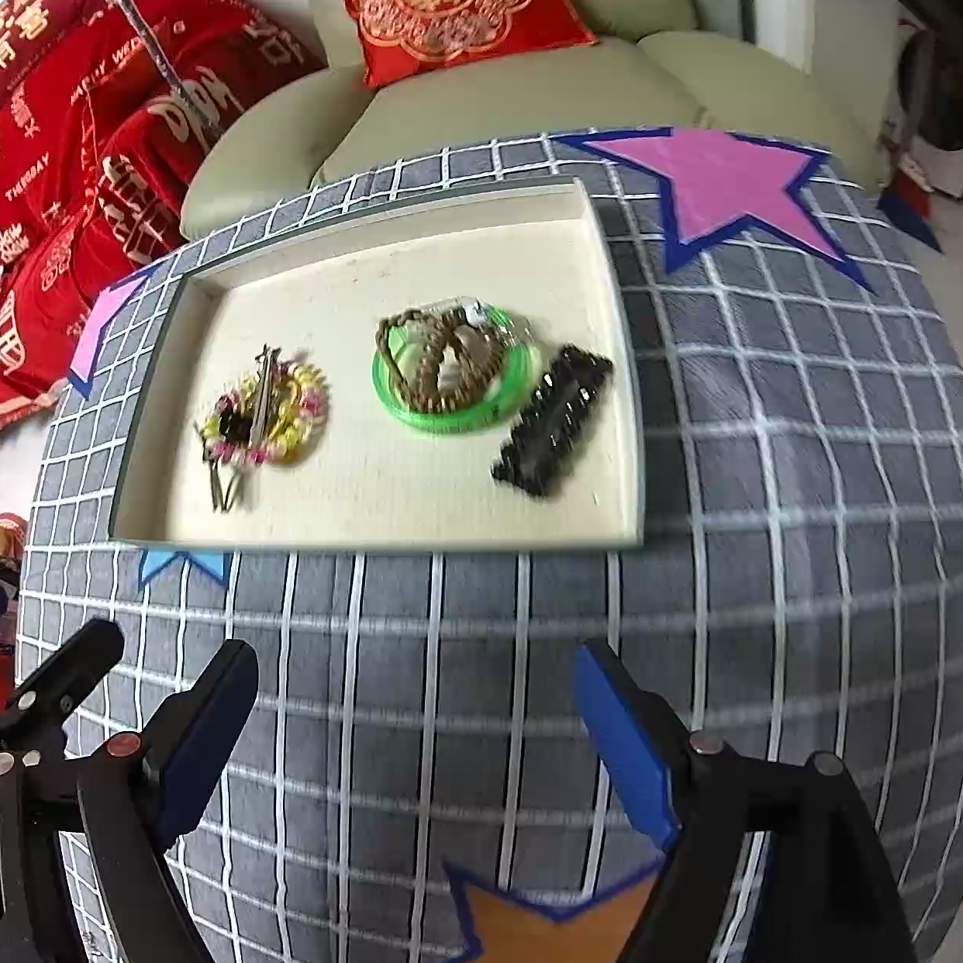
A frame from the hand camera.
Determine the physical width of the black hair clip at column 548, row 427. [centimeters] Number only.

2.8

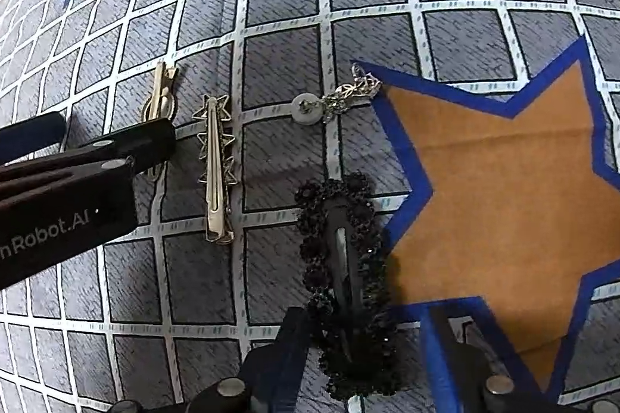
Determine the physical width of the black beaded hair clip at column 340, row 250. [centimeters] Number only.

2.6

